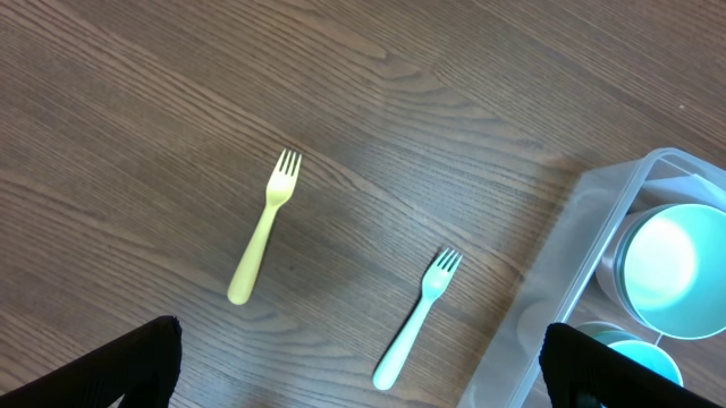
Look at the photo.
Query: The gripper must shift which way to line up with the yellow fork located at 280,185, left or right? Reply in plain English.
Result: Compared with the jaws, the yellow fork located at 280,185 is off to the left.
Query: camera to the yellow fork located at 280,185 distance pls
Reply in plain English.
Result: Measured from the camera, the yellow fork located at 280,185 is 363 mm away.
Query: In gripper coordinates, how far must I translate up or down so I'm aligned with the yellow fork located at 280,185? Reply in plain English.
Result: The gripper's vertical error to the yellow fork located at 280,185, expressed in its own frame, is 70 mm down.
